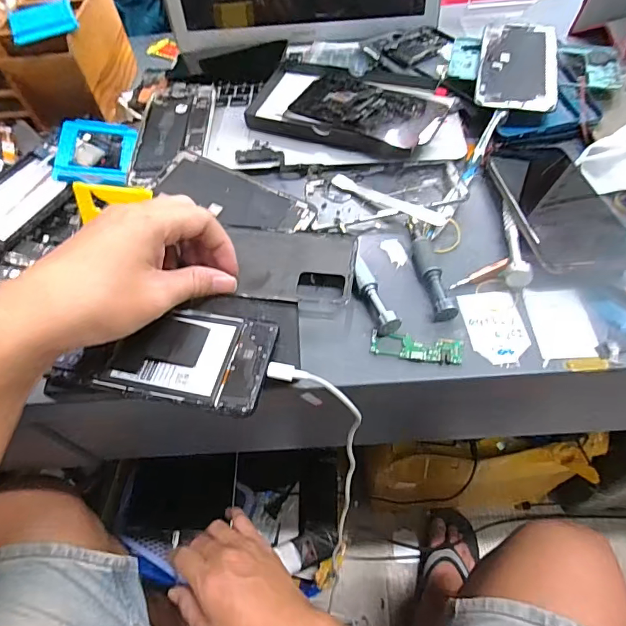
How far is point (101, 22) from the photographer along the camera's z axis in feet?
1.561

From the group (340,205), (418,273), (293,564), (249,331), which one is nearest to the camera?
(249,331)

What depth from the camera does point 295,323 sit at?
0.328 meters

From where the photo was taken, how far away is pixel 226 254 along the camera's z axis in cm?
33.8

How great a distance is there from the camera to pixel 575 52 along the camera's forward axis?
19.02 inches

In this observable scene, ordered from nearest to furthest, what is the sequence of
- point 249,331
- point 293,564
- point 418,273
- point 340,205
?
point 249,331 → point 418,273 → point 340,205 → point 293,564

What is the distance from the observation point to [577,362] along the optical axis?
1.001ft

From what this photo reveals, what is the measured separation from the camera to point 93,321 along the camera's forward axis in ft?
0.855

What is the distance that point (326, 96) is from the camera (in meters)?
0.453

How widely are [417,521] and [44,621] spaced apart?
704 mm

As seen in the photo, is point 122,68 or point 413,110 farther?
point 122,68

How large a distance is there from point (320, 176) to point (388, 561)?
2.538 ft

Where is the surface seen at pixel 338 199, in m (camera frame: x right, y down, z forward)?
(0.023, -0.106, 0.414)

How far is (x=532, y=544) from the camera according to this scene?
0.451m

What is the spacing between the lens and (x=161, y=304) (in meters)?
0.291

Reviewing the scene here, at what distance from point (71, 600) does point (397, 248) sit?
0.464 metres

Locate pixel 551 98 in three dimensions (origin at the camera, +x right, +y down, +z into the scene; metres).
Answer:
(0.225, -0.203, 0.419)

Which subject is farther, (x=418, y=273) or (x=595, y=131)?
(x=595, y=131)

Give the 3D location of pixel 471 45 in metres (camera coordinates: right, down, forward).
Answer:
(0.174, -0.293, 0.485)

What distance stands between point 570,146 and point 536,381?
30.3 centimetres

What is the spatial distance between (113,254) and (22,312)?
0.058 meters

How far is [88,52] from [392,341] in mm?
428
